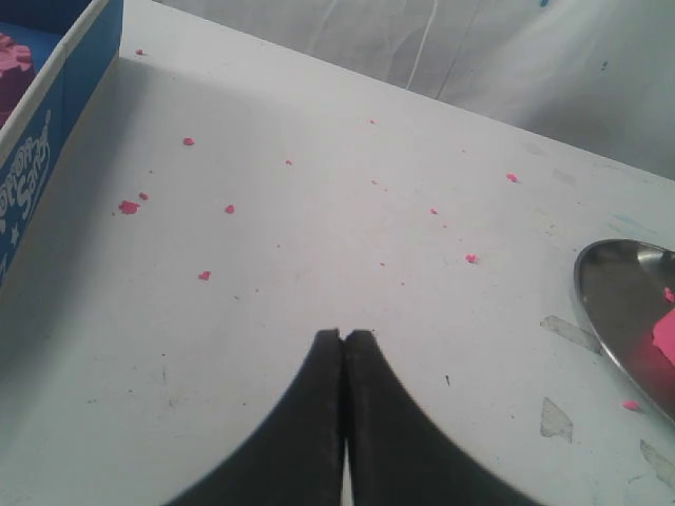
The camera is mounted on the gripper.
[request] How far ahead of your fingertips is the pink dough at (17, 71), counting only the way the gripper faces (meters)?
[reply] Approximately 0.306 m.
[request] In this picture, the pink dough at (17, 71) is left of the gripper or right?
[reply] Left.
